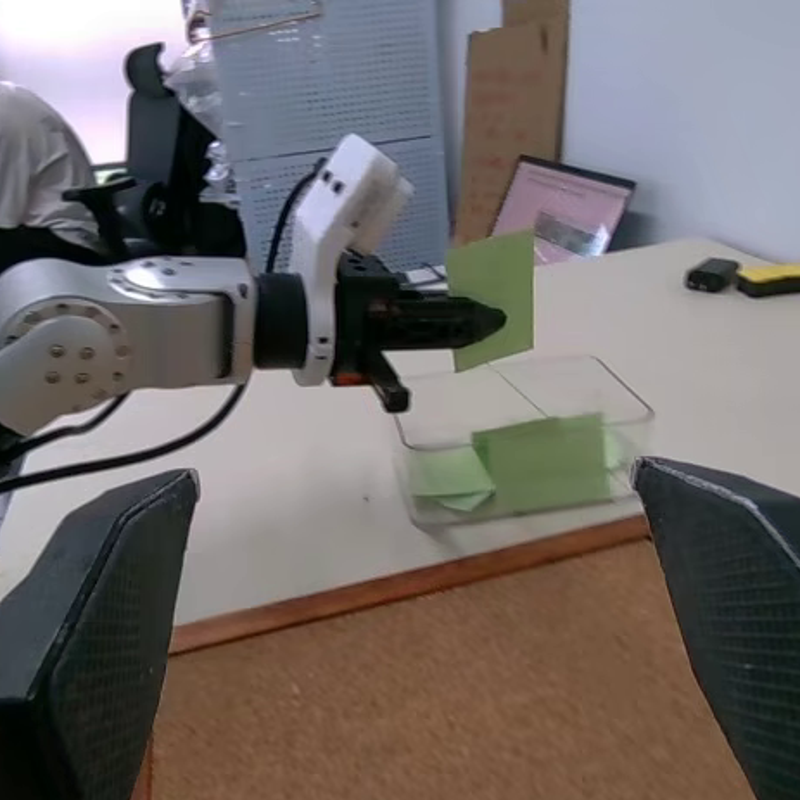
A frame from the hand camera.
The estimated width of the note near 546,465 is 7 cm.
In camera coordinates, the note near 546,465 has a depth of 39 cm.
